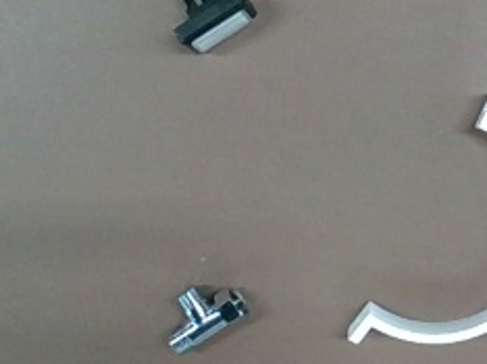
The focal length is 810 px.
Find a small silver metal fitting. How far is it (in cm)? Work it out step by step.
Location: (213, 315)
Endpoints: (187, 289), (215, 334)
Size in pixels = √((215 − 187)² + (334 − 289)²) = 53 px
Actual size ≈ 3.6 cm
Distance from the camera = focal length × actual size ÷ size in pixels = 810 × 3.6 ÷ 53 = 55.0 cm
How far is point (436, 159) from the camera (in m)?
0.550
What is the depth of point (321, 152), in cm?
55.1
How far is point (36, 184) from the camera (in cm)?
56.1
